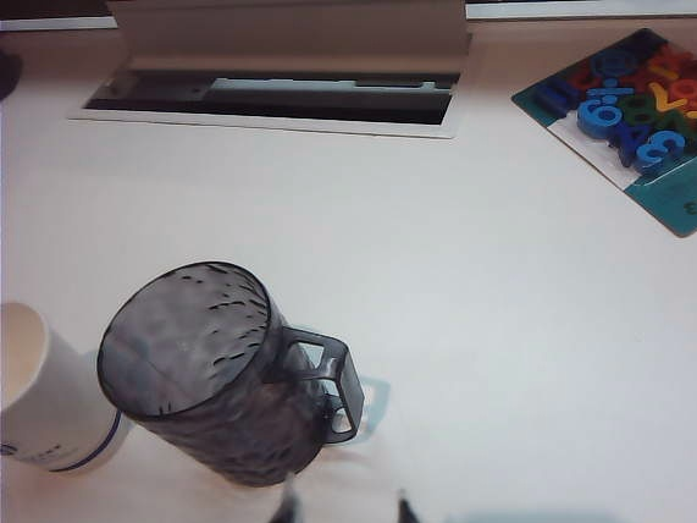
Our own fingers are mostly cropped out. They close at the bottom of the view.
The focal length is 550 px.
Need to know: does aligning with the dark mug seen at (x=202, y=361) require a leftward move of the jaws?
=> Yes
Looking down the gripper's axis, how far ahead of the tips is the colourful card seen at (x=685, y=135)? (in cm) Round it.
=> Roughly 30 centimeters ahead of the tips.
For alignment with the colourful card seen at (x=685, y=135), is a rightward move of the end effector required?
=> Yes
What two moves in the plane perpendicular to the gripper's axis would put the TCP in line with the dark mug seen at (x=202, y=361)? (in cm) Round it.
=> It's 10 centimeters to the left and 11 centimeters down.
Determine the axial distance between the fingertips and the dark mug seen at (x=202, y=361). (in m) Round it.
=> 0.17 meters along the approach axis.
